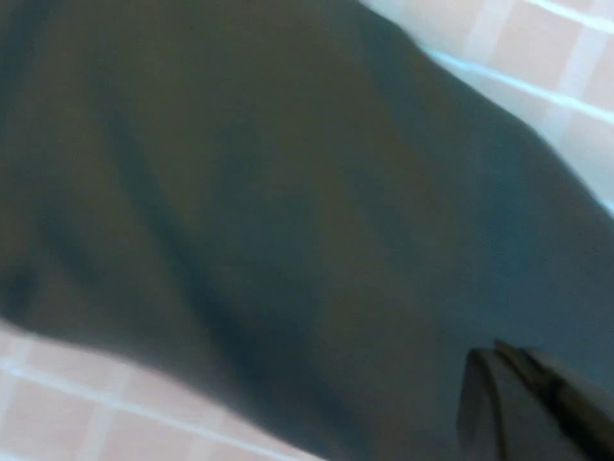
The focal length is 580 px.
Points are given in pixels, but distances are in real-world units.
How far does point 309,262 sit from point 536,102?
5.01 inches

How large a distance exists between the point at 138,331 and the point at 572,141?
21.8 centimetres

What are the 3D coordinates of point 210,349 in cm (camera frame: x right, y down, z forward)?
(-4.5, 5.6, 26.8)

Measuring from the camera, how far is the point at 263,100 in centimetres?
26.8

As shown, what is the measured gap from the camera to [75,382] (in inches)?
10.48

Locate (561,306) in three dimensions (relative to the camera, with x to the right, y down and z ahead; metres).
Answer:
(0.117, 0.035, 0.270)

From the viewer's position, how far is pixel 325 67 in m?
0.27

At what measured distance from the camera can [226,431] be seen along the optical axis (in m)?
0.27

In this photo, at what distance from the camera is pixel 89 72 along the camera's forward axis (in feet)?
0.87

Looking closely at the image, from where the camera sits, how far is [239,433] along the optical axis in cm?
26.8

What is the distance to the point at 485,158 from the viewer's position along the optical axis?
0.27 m

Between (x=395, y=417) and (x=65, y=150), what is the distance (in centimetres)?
19.6

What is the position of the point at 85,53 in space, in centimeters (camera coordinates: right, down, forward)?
(-10.1, -8.1, 26.6)

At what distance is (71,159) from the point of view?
0.874ft

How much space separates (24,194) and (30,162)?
0.01 meters

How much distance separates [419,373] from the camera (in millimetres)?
270

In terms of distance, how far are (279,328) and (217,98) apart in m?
0.11

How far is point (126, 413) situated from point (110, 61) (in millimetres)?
163
